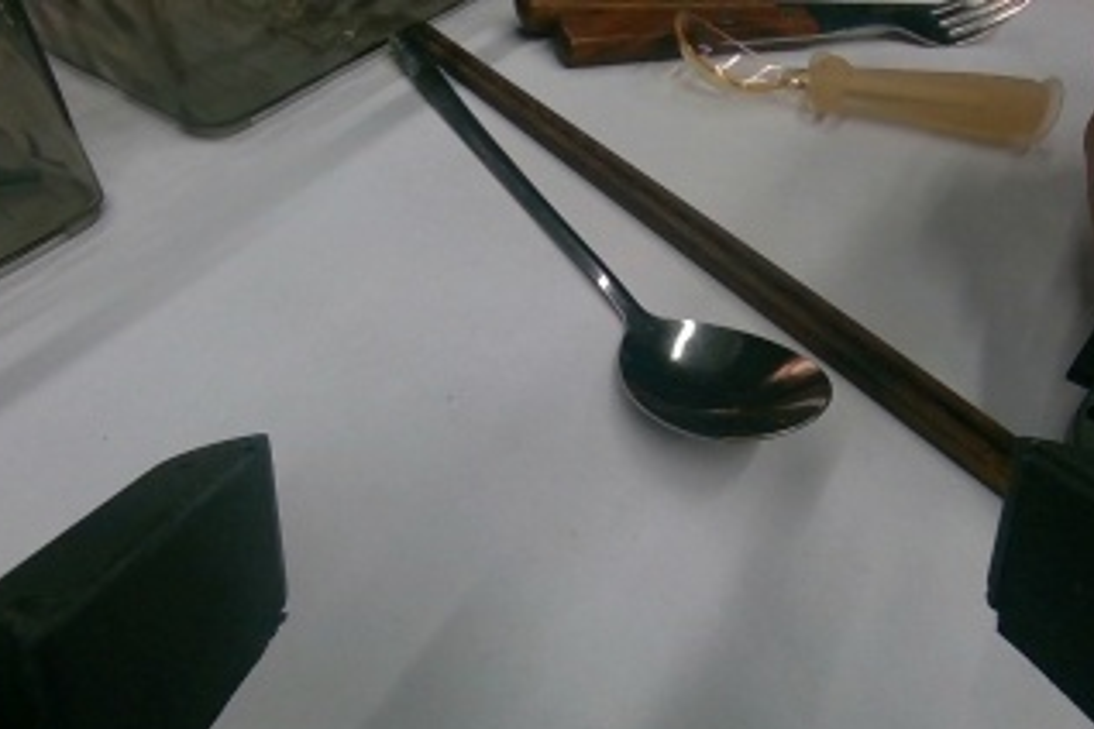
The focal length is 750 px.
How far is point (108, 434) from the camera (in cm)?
14.4
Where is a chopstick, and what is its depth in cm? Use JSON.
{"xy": [913, 397], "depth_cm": 17.4}
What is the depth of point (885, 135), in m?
0.24
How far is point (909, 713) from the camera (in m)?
0.13
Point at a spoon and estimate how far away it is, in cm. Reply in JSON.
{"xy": [717, 379], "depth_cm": 15.5}
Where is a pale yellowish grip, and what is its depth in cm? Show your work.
Position in the image: (978, 108)
Opposite edges: (805, 88), (1058, 116)
Size in pixels = sqrt((1058 - 805)^2 + (116 - 88)^2) = 255 px
Physical size ≈ 8.3 cm
Distance from the camera = focal length * physical size / size in pixels = 750 * 8.3 / 255 = 24.4 cm
